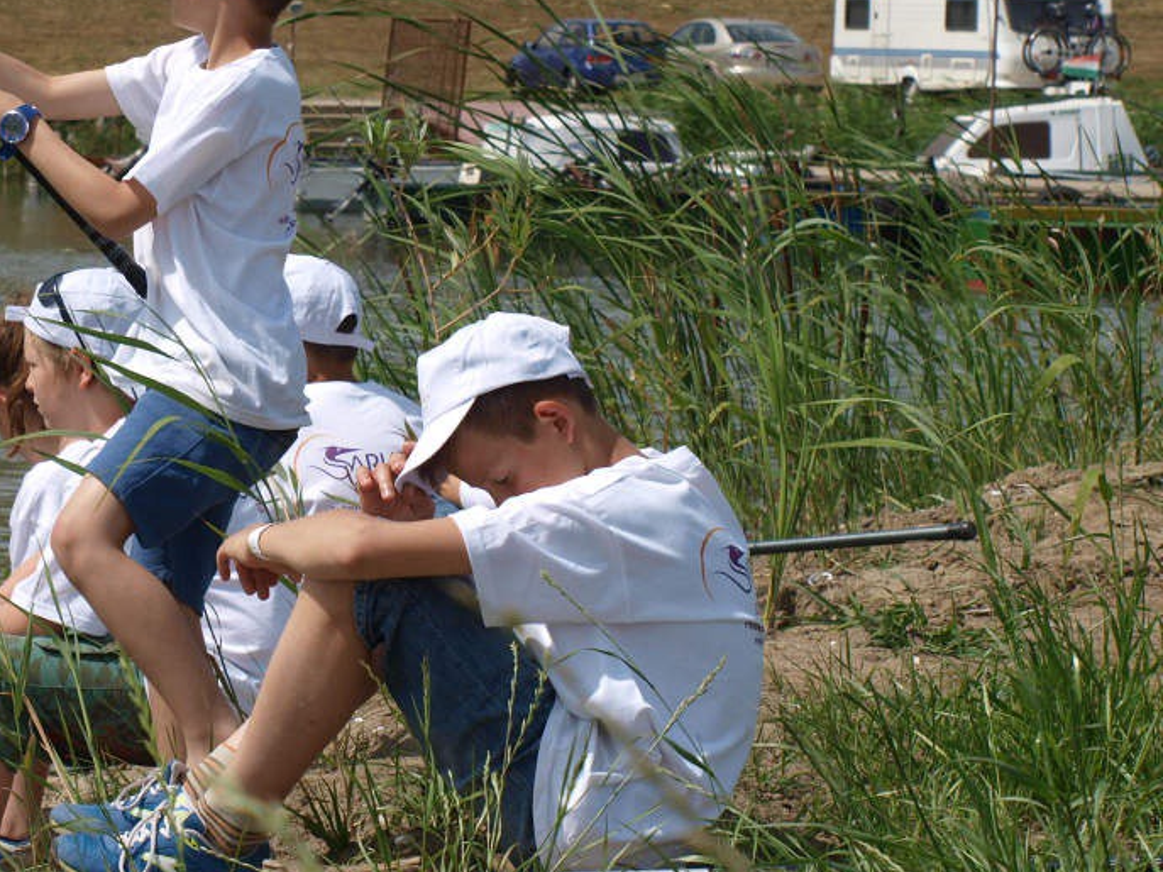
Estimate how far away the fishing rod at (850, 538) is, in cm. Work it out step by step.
Edges: (751, 547), (977, 530)
Real size ≈ 38.1 cm
Size in pixels = √((977 − 751)² + (547 − 530)²) = 227 px
Focal length ≈ 5510 px
Distance = focal length × real size / size in pixels = 5510 × 38.1 / 227 = 924.8 cm
